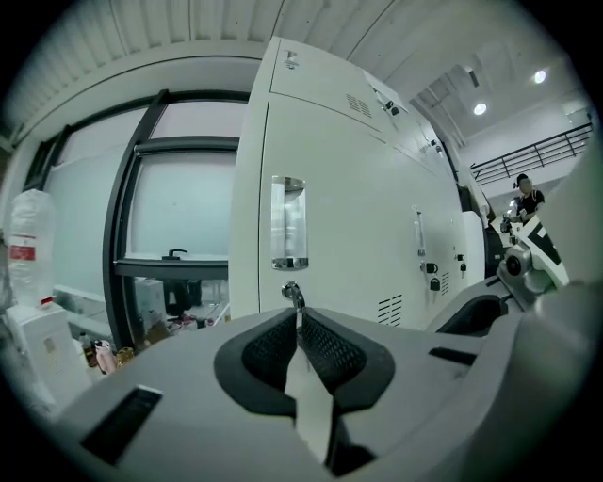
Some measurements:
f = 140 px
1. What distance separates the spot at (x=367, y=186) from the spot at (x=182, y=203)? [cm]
Looks like 105.2 cm.
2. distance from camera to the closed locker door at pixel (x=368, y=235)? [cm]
That's 20.4 cm.
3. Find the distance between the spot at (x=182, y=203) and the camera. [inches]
Somewhere near 29.9 in.
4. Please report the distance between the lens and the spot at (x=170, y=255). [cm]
The camera is 68.7 cm from the spot at (x=170, y=255).
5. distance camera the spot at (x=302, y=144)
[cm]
I'd estimate 18.3 cm.
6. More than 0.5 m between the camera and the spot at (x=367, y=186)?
no
